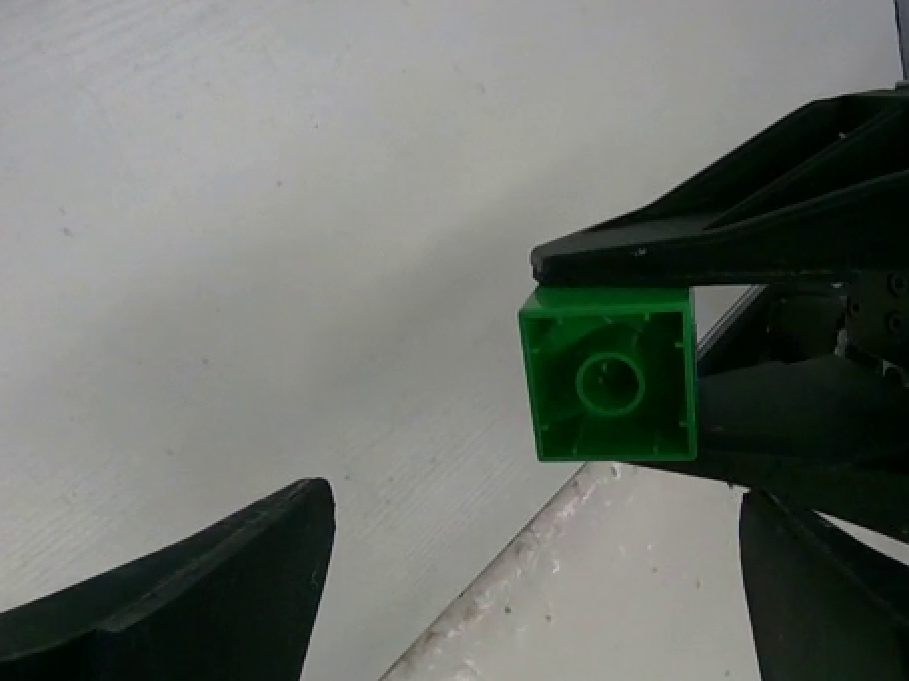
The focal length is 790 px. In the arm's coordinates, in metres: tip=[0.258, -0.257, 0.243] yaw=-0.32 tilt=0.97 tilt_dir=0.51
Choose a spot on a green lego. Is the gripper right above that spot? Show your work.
Green lego: pixel (609, 377)
Going straight down, the gripper lands at: (152, 360)
Offset right in the picture ≈ 0.016 m
Offset up in the picture ≈ 0.022 m, ignoring height (the point only appears below the landing spot because of the viewpoint)
Picture right, in the arm's axes = (cos(yaw), sin(yaw)) = (cos(-0.32), sin(-0.32)) = (0.949, -0.315)
Picture up, in the arm's axes = (-sin(yaw), cos(yaw)) = (0.315, 0.949)
Move = offset right × picture right + offset up × picture up = 0.016 × (0.949, -0.315) + 0.022 × (0.315, 0.949) = (0.022, 0.016) m
New position = tip + move = (0.258, -0.257) + (0.022, 0.016) = (0.280, -0.241) m
Distance to move = √(0.022² + 0.016²) = 0.027 m
Lined up (within 0.02 m)? 0.027 ≥ 0.02, so no
